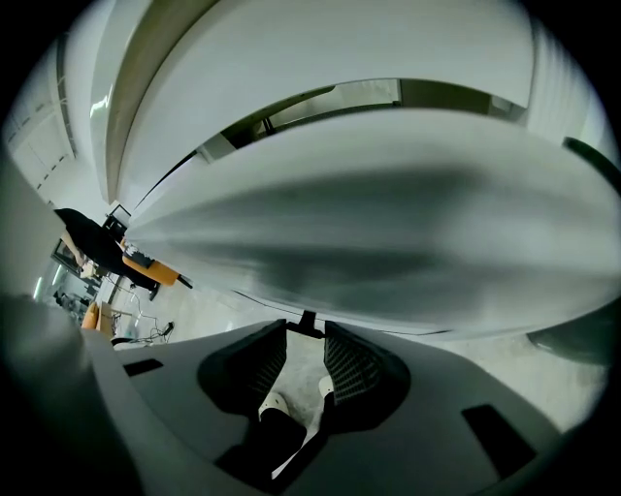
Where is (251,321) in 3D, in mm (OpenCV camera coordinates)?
(-298, 376, 693)

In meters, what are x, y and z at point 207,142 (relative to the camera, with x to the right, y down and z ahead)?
(-0.118, -0.124, 0.126)

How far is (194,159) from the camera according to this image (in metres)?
0.127

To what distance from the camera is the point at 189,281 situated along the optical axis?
1.008 meters

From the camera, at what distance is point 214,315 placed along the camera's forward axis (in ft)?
2.535

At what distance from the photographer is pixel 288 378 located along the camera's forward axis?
50.1cm

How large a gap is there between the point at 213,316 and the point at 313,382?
2.269 feet

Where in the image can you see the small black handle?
[307,319]

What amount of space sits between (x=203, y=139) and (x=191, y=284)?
1293 millimetres

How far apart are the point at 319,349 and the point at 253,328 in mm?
583

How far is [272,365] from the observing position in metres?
0.083

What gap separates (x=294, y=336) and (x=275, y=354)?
603 mm

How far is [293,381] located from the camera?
48.9cm

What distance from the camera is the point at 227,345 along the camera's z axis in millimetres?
62

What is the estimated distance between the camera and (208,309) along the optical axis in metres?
0.810
